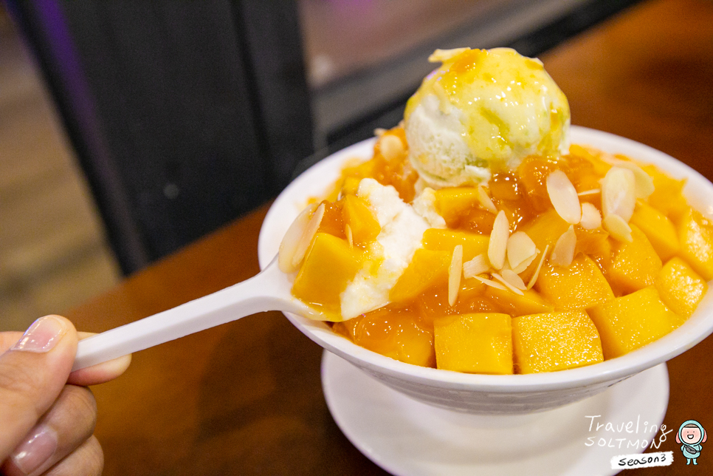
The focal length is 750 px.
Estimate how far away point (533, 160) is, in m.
0.28
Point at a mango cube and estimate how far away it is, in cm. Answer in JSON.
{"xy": [632, 321], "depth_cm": 25.0}
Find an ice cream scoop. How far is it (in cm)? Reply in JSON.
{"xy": [483, 116], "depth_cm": 28.2}
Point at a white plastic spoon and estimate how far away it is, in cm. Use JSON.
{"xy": [195, 316], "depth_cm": 25.6}
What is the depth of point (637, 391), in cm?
29.3
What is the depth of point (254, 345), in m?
0.34
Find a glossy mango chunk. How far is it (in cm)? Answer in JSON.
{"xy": [392, 335], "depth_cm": 25.7}
